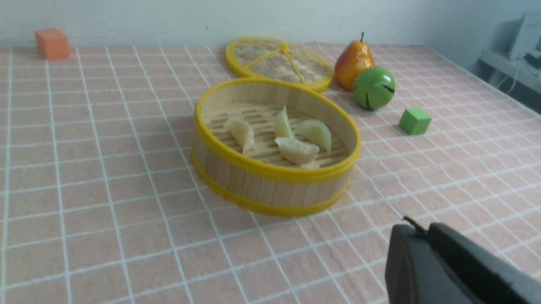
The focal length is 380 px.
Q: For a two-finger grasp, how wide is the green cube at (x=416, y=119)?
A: 1.9in
